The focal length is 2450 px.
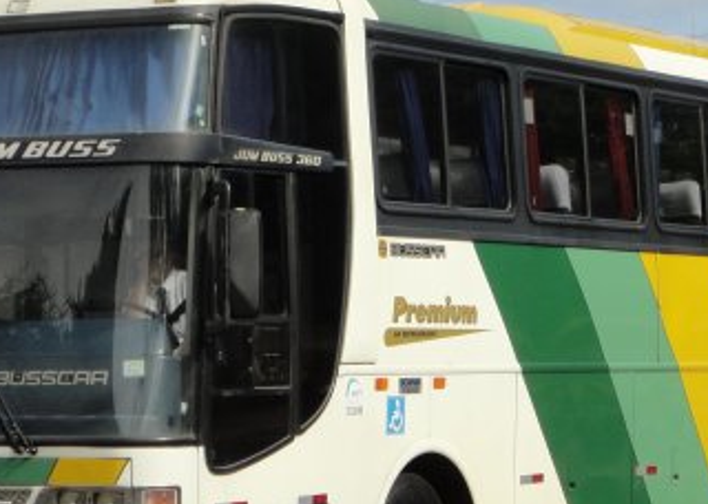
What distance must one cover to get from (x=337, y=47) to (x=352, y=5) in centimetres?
31

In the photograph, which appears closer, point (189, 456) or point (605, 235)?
point (189, 456)

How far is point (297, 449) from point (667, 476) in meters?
4.07

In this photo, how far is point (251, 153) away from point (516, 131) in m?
2.75

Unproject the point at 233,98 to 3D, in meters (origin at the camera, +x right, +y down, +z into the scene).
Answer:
(-0.56, -0.71, 11.41)

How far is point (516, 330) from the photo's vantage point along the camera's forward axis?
13.5m

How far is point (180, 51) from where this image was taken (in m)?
11.3

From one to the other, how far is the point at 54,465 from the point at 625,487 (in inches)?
187

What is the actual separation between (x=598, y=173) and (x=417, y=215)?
2191 millimetres

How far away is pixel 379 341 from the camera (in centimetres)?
1223

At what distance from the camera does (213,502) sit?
11.0 metres

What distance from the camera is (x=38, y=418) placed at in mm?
10962

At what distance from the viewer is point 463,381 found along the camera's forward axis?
1301cm

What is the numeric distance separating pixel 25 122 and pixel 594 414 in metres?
4.43

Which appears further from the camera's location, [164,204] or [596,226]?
[596,226]

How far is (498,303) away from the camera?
43.8 feet

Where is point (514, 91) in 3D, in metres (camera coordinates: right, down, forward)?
(0.90, -0.90, 13.75)

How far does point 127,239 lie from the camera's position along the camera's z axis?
1101cm

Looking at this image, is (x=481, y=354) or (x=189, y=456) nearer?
(x=189, y=456)

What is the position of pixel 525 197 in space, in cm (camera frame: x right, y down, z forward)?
(96, -30, 1367)

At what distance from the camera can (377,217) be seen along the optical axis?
12233 millimetres
